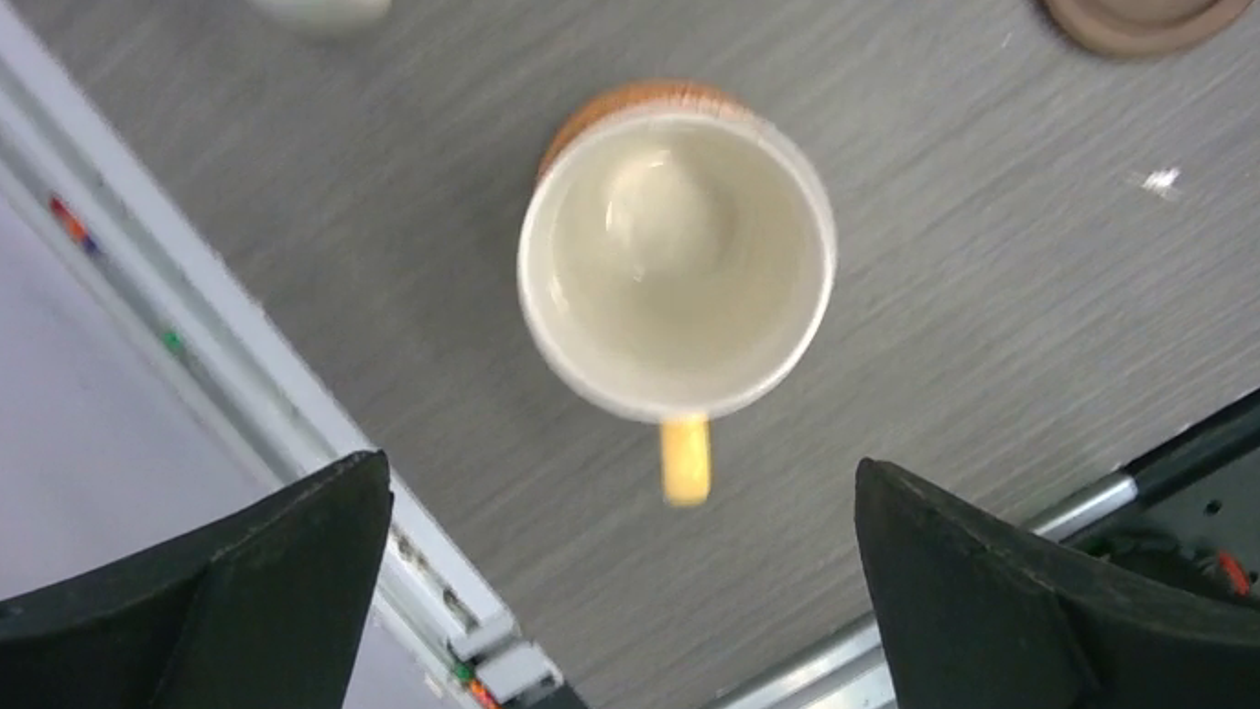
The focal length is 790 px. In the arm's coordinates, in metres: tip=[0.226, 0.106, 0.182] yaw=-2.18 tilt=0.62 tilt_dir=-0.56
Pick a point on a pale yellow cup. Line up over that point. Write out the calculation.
Pale yellow cup: pixel (680, 246)
Spot straight below the gripper: (632, 375)
Gap right in the picture ≈ 0.015 m
Gap up in the picture ≈ 0.025 m
Picture right, in the arm's axes = (cos(yaw), sin(yaw)) = (cos(-2.18), sin(-2.18)) = (-0.572, -0.820)
Picture up, in the arm's axes = (-sin(yaw), cos(yaw)) = (0.820, -0.572)
Move = gap right · picture right + gap up · picture up = 0.015 · (-0.572, -0.820) + 0.025 · (0.820, -0.572) = (0.012, -0.027) m
New position = tip + move = (0.226, 0.106) + (0.012, -0.027) = (0.238, 0.079) m
Length of the move = √(0.012² + (-0.027)²) = 0.030 m
Lined up before the move (within 0.02 m)? 0.030 ≥ 0.02, so no
